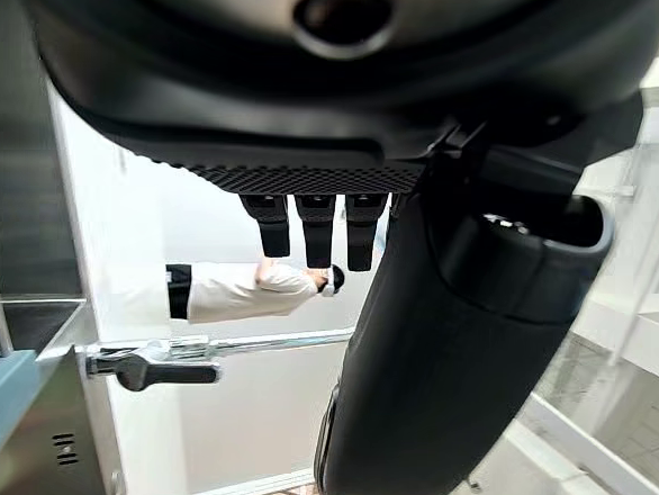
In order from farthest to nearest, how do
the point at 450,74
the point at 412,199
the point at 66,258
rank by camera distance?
the point at 66,258 → the point at 412,199 → the point at 450,74

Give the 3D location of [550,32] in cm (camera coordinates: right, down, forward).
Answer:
(2.9, -2.8, 4.4)

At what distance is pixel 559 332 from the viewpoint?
6.4 centimetres

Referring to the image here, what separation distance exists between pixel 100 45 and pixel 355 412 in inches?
3.43

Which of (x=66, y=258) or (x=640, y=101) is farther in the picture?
(x=66, y=258)

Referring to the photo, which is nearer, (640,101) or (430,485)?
(640,101)

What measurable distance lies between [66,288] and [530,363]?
437mm

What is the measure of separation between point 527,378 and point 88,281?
1.421 feet

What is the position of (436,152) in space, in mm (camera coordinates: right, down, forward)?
(19, -17, 61)

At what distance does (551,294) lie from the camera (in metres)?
0.060

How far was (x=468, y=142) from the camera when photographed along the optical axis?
0.059m

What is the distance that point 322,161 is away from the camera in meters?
0.066

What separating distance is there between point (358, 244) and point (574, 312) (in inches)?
4.36

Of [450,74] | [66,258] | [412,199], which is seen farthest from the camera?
[66,258]

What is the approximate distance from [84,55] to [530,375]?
9.7 centimetres

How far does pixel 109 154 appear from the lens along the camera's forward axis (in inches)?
18.96

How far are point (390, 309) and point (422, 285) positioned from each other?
0.010 metres

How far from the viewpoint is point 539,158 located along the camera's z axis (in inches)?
2.25

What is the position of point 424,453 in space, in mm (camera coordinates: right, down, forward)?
(23, 51, 82)

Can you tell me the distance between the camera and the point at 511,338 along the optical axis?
0.212 ft

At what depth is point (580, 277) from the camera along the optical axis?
2.32 inches

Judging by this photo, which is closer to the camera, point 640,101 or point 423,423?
point 640,101

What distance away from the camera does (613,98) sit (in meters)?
0.050
